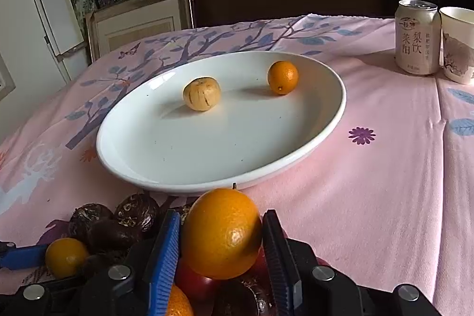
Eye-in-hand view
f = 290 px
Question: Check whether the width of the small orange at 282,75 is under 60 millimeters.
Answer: yes

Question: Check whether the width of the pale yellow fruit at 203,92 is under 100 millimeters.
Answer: yes

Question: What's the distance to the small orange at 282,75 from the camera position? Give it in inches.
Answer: 12.2 inches

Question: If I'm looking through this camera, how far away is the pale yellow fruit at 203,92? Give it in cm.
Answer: 31.0 centimeters

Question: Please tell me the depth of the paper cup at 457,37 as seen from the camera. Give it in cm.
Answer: 23.7 centimeters

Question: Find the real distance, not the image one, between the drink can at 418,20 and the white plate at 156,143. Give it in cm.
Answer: 33.8 centimeters

